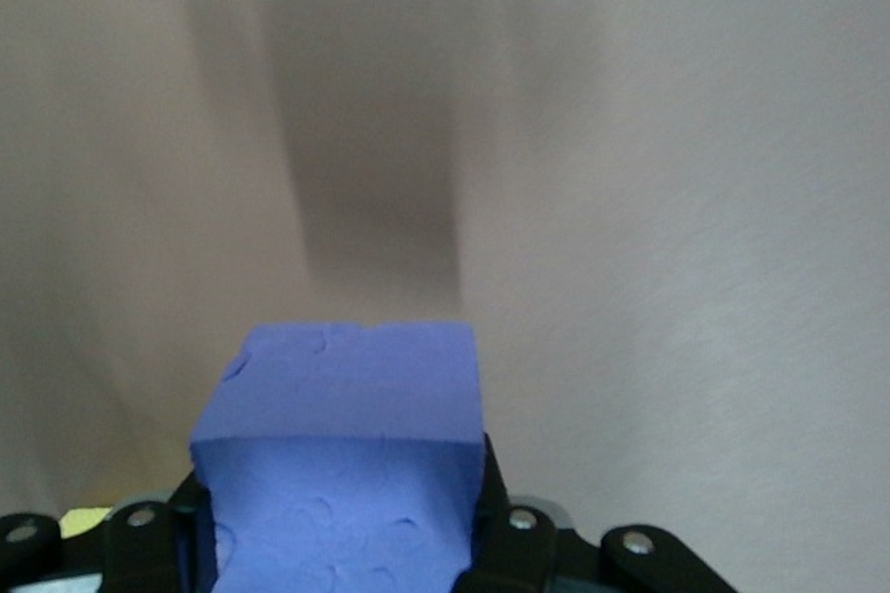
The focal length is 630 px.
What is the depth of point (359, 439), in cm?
12.0
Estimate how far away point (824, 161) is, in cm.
19.3
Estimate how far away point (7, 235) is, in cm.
30.6
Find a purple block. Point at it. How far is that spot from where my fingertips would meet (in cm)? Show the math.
Where the fingertips would meet: at (354, 481), depth ≈ 16.4 cm
Purple block: at (336, 447), depth ≈ 12.1 cm
Ahead = object depth − fingertip depth = 12.1 − 16.4 = -4.3 cm
Right of the fingertips ≈ -0.1 cm
Down from the fingertips ≈ -2.3 cm
Distance = √(ahead² + right² + down²) = √((-4.3)² + (-0.1)² + (-2.3)²) = 4.9 cm
